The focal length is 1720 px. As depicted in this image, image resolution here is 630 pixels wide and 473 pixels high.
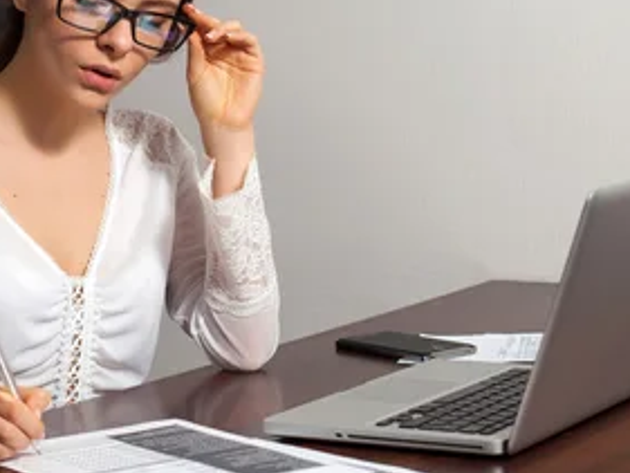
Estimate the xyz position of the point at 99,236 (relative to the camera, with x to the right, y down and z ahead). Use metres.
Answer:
(-0.23, 0.00, 1.85)

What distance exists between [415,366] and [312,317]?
792mm

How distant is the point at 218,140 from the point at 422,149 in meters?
0.61

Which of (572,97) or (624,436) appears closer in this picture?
(624,436)

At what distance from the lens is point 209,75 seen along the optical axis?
6.30 feet

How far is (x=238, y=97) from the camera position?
1902 mm

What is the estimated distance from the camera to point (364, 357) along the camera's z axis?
1.90 metres

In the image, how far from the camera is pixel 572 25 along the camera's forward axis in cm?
231

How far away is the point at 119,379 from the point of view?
190cm

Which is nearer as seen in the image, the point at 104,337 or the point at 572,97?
the point at 104,337

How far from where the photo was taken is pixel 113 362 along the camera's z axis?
6.16 ft

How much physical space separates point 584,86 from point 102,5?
81 cm

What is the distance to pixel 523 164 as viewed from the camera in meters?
2.37

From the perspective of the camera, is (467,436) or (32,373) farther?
(32,373)

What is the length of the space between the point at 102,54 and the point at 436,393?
1.59ft

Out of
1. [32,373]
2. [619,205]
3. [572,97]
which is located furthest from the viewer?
[572,97]

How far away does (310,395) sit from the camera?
170 centimetres

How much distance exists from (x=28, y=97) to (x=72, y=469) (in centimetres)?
61

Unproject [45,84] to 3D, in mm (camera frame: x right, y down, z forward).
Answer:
(-288, -163, 1833)

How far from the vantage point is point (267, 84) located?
2560 mm

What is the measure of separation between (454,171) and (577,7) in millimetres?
288

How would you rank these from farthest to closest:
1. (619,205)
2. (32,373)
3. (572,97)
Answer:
1. (572,97)
2. (32,373)
3. (619,205)

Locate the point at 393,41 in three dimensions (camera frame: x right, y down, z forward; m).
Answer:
(0.11, -0.28, 2.44)
